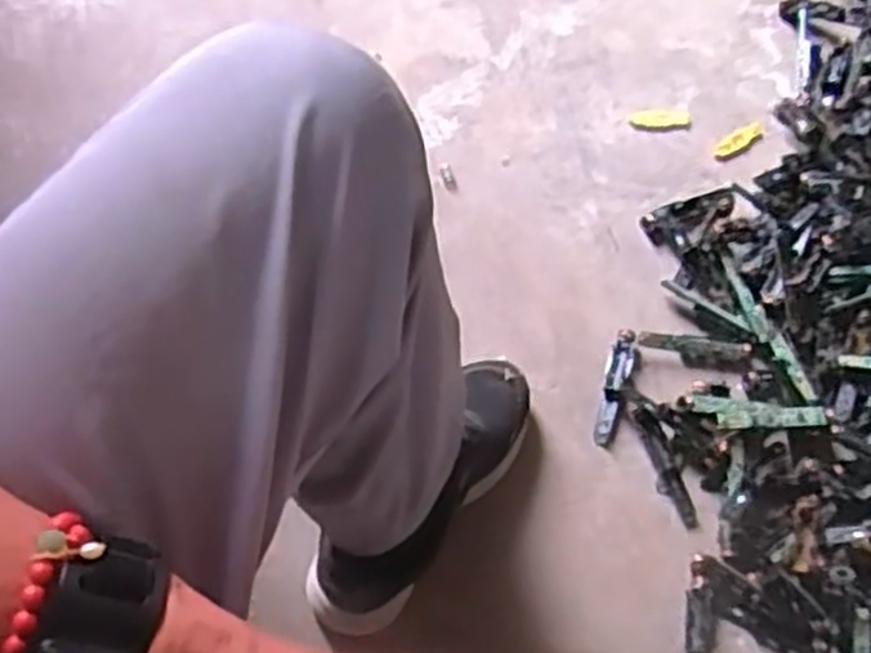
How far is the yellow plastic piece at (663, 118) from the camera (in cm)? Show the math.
Edge pixels: (628, 121), (690, 117)
Real span ~ 6.4 cm
Apparent span = sqrt((690 - 628)**2 + (121 - 117)**2) = 62 px
Focal length ~ 930 px
Distance = focal length * real span / apparent span = 930 * 6.4 / 62 = 96.0 cm
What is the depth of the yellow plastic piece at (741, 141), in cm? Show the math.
Edge pixels: (713, 157), (762, 127)
Real span ~ 5.8 cm
Apparent span = sqrt((762 - 713)**2 + (157 - 127)**2) = 57 px
Distance = focal length * real span / apparent span = 930 * 5.8 / 57 = 94.6 cm
